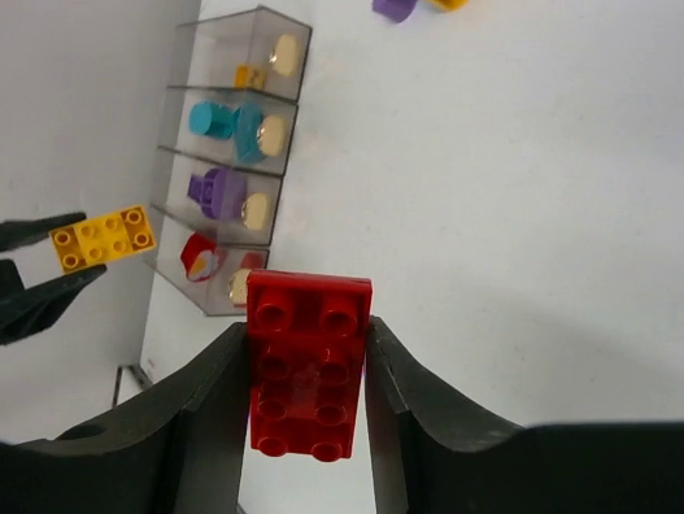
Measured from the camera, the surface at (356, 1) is 0.485m away.
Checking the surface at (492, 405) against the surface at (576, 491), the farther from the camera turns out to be the surface at (492, 405).
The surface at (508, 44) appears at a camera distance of 0.362m.
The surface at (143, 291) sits 0.910m from the camera.
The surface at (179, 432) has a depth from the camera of 0.074m.
